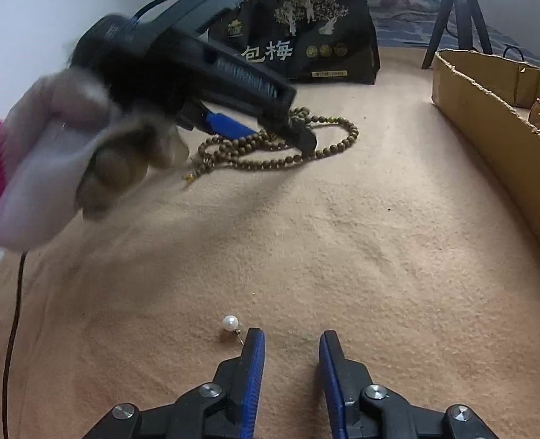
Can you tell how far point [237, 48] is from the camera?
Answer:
about 0.367 m
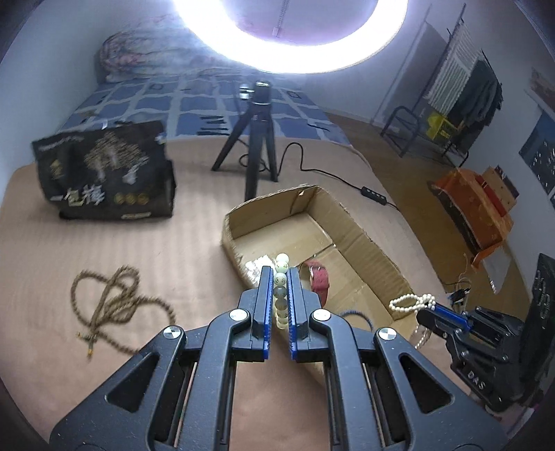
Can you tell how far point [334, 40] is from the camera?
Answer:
about 0.172 m
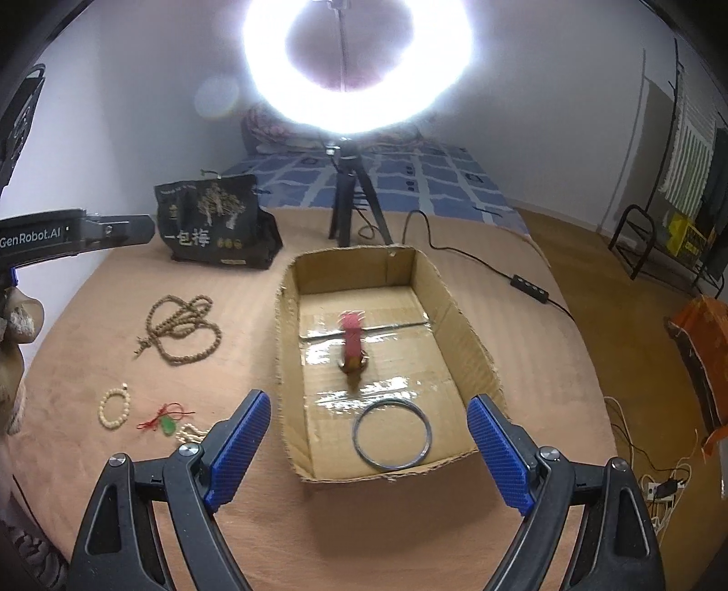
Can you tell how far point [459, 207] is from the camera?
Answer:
about 0.632 m
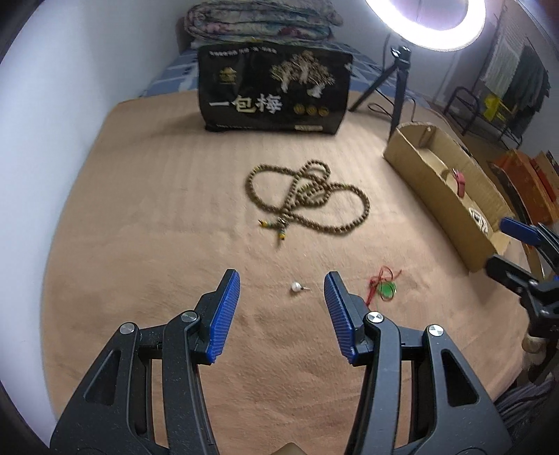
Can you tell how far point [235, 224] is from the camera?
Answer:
about 0.238 m
